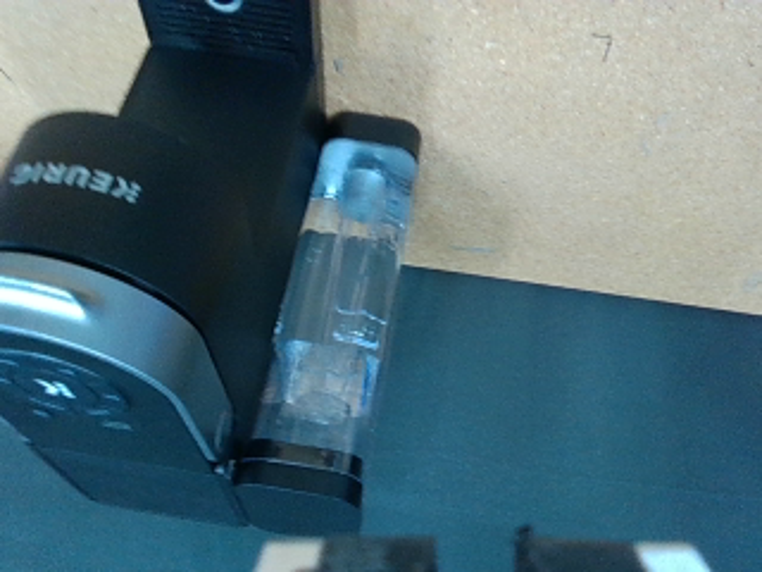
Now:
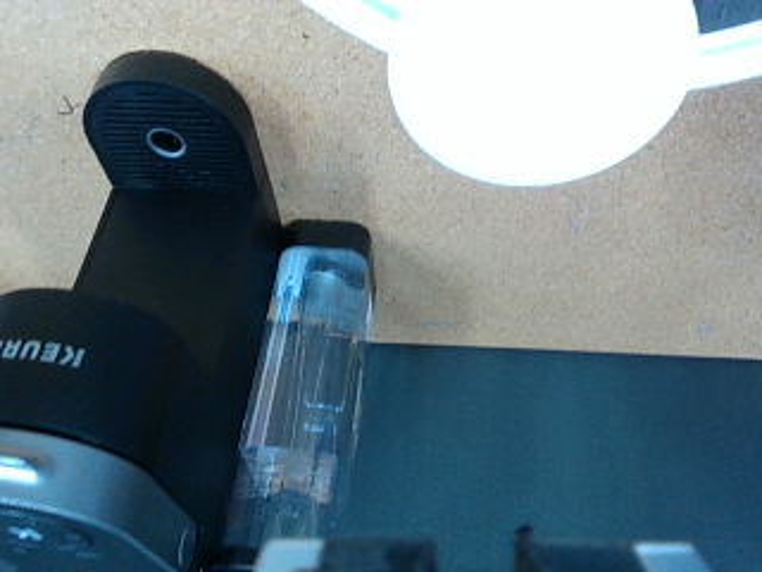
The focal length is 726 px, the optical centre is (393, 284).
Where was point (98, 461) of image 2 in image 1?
[153, 309]
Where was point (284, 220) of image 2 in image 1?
[330, 110]
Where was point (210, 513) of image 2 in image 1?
[243, 403]
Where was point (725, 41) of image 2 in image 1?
out of view
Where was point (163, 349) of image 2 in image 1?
[222, 202]
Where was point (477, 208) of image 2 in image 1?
[545, 116]
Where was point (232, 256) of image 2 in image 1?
[283, 131]
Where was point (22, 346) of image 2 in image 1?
[67, 171]
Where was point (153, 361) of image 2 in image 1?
[212, 213]
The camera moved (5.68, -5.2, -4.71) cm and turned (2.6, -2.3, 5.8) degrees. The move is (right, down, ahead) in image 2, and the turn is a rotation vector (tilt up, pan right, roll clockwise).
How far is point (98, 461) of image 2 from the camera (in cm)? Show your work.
Match in image 1: (153, 309)
Lens distortion: small
Without the rotation = (153, 309) rotated by (-2.6, 2.3, -5.8) degrees = (190, 364)
Parallax in y = 364 - 461 = -97 px
Pixels from centre = 364 - 284 = 80 px
Depth = (focal length * move down - pixels from centre * move ahead) / parallax = (726 * (-5.2) - 80 * (-4.71)) / (-97) = (-3775.2 - (-376.8)) / (-97) = -3398.4 / (-97) = 35.0 cm
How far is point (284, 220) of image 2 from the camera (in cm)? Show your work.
Match in image 1: (330, 110)
Lens distortion: small
Without the rotation = (330, 110) rotated by (-2.6, 2.3, -5.8) degrees = (344, 151)
Parallax in y = 151 - 220 = -69 px
Pixels from centre = 151 - 284 = -133 px
Depth = (focal length * move down - pixels from centre * move ahead) / parallax = (726 * (-5.2) - (-133) * (-4.71)) / (-69) = (-3775.2 - 626.43) / (-69) = -4401.63 / (-69) = 63.8 cm
